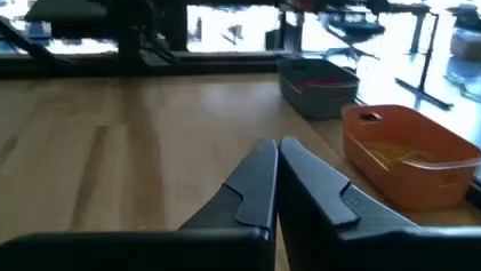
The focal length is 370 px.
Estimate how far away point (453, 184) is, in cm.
36.3
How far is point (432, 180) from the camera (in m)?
0.355
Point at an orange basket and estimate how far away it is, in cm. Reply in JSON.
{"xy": [391, 144], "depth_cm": 49.2}
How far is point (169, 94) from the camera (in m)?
0.650
